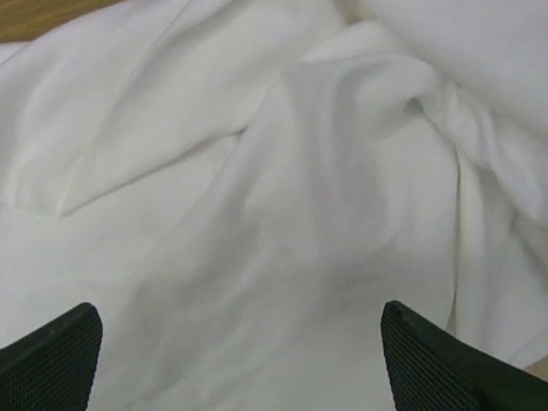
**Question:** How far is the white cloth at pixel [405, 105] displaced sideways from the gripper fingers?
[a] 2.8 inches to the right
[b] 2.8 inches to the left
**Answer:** a

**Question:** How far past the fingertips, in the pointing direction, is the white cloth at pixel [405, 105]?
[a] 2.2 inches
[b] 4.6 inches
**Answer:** b

